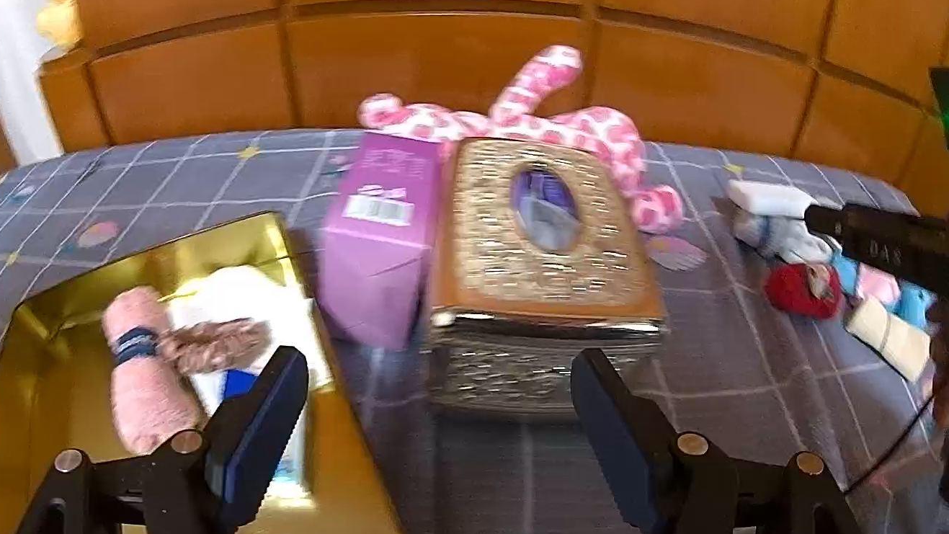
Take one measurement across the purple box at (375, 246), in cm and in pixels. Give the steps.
True span: about 14.4 cm
Edge pixels: (359, 341), (396, 136)
Apparent span = sqrt((396 - 359)^2 + (341 - 136)^2) = 208 px
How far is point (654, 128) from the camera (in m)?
0.555
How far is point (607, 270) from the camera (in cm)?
20.7
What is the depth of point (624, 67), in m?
0.506
